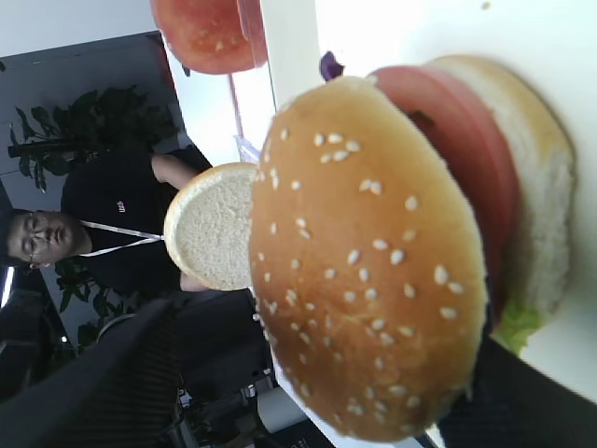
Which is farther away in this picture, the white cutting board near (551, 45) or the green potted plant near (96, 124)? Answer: The green potted plant.
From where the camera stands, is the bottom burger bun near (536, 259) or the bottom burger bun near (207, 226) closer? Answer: The bottom burger bun near (536, 259).
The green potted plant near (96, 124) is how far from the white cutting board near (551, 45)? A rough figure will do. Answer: 343 centimeters.
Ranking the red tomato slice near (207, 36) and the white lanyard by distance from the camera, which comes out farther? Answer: The white lanyard.
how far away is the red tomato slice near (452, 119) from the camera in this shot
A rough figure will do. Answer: 11 centimeters.
